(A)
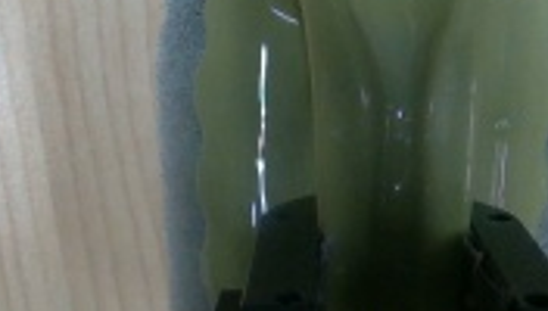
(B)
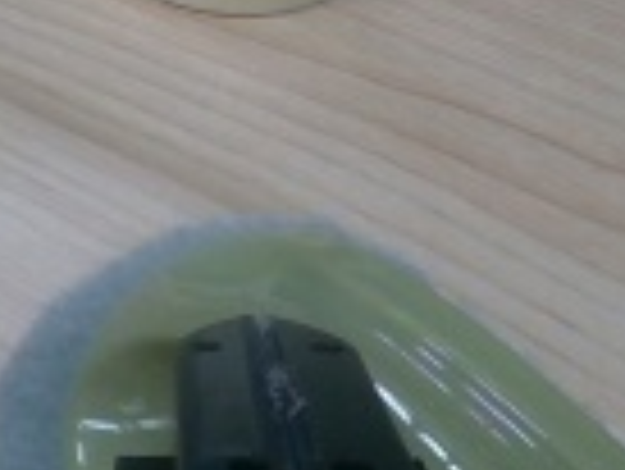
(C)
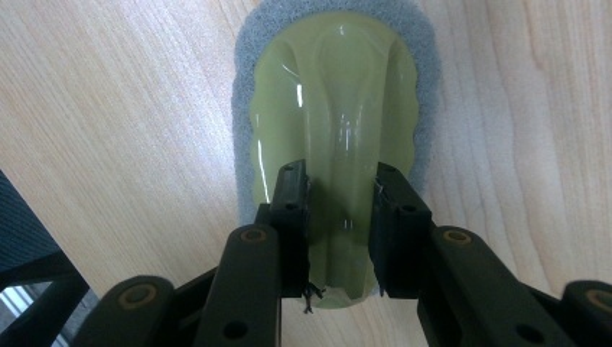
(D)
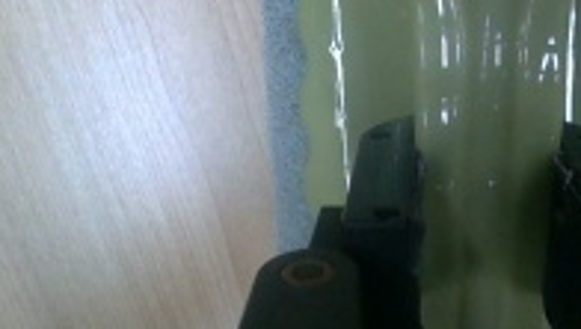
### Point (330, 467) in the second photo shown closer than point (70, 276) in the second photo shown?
Yes

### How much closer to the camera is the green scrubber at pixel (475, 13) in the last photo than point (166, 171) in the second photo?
0.117 meters

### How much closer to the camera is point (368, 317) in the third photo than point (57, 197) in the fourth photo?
0.030 meters

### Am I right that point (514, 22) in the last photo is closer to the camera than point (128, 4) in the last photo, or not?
Yes

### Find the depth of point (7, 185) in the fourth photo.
0.217 meters

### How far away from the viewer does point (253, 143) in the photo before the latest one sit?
0.108 meters

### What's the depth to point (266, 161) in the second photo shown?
0.203 meters

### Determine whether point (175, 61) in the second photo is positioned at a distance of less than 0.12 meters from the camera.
No

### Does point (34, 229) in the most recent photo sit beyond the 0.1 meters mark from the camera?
Yes

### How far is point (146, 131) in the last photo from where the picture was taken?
0.210 meters

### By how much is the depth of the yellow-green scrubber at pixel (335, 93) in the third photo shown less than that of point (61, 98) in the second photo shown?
0.122 meters

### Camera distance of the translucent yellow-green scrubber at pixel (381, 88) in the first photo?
0.086 meters

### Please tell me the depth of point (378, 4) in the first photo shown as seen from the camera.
0.085 meters

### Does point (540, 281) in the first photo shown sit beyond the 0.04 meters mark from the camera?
Yes

